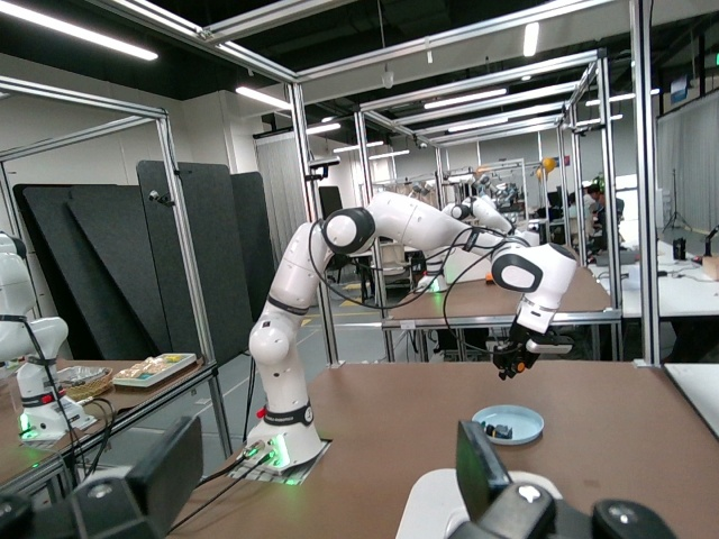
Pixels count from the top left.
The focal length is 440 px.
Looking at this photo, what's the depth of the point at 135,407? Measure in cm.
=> 165.2 cm, roughly.
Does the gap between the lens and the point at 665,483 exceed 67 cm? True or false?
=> True
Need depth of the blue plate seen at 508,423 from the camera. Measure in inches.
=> Somewhere near 46.1 in.
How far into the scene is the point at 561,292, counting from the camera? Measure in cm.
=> Maybe 95.2 cm.
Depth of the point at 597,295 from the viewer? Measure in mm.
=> I'd estimate 2398 mm.
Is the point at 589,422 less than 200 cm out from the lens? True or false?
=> True
